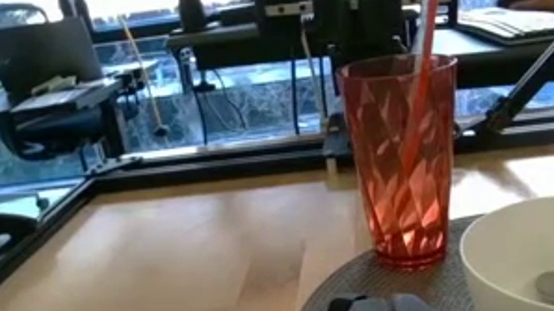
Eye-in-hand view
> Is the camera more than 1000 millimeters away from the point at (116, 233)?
no
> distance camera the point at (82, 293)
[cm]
I'd say 52.6 centimeters.
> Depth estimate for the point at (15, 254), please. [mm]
610 millimeters or so.
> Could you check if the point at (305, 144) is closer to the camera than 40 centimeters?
no
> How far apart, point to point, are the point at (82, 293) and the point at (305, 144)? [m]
Roughly 0.373 meters in a straight line.
